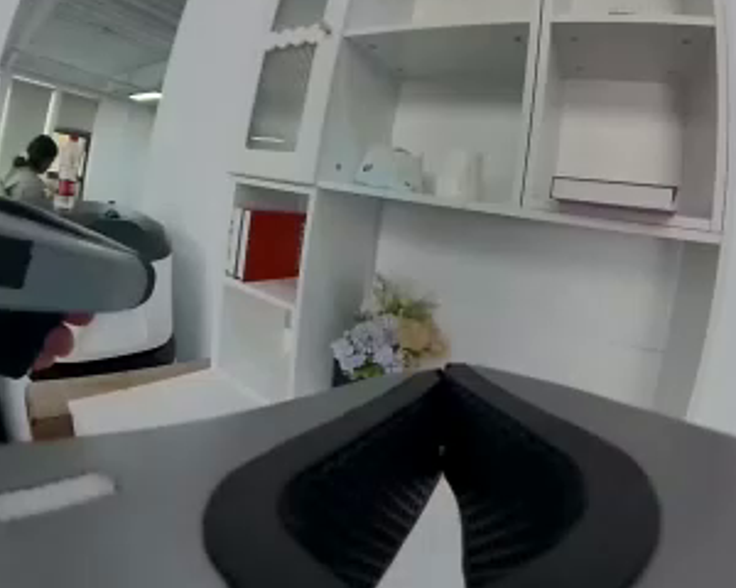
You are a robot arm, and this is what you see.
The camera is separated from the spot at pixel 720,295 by 356 mm.
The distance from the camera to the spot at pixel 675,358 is 509 mm.
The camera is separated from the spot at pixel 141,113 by 4047 mm.
